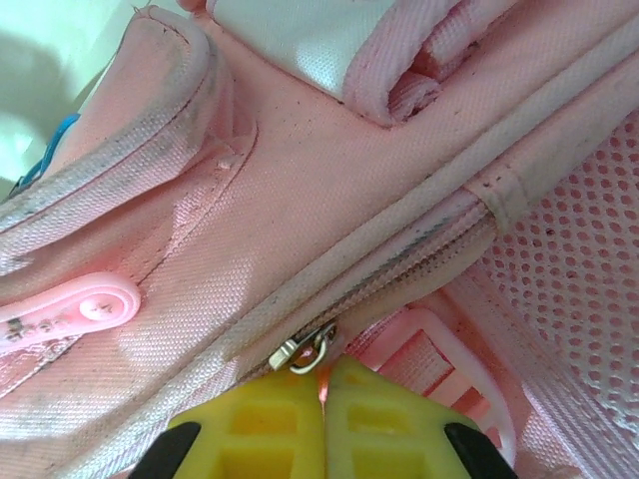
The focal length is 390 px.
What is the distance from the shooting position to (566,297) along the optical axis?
93 mm

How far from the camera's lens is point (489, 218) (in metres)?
0.083

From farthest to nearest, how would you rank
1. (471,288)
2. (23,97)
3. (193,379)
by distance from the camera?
(23,97) → (471,288) → (193,379)

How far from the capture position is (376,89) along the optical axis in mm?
81

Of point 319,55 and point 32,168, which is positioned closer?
point 319,55

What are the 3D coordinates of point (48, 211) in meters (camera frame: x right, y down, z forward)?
(-0.054, -0.006, 0.079)

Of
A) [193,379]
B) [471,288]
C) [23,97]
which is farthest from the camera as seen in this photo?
[23,97]

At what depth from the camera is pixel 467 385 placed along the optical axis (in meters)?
0.091

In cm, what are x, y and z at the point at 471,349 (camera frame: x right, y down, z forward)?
(3.8, 2.7, 9.6)

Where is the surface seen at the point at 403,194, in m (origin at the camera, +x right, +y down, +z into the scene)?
(0.018, -0.009, 0.081)

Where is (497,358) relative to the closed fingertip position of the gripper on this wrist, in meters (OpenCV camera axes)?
(0.042, -0.005, 0.001)

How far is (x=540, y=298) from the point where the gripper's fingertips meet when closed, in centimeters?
5.7

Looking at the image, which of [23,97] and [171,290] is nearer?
[171,290]

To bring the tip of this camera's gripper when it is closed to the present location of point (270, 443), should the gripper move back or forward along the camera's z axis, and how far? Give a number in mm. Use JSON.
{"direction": "back", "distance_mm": 35}

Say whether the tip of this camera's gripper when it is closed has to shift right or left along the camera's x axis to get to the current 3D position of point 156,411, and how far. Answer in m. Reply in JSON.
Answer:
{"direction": "left", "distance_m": 0.035}

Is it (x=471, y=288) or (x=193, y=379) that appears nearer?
(x=193, y=379)

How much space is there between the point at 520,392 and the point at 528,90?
0.226 ft

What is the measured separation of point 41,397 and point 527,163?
125mm

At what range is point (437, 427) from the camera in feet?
0.205

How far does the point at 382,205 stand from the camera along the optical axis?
81mm

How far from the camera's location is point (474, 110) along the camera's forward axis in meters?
0.083

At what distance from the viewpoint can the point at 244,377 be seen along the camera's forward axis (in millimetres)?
78

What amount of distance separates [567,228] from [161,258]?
100mm

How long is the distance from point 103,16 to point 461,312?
24.98 inches

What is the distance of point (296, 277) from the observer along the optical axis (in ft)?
0.257

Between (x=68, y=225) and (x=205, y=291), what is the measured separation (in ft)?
0.104

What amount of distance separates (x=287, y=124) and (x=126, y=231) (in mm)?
47
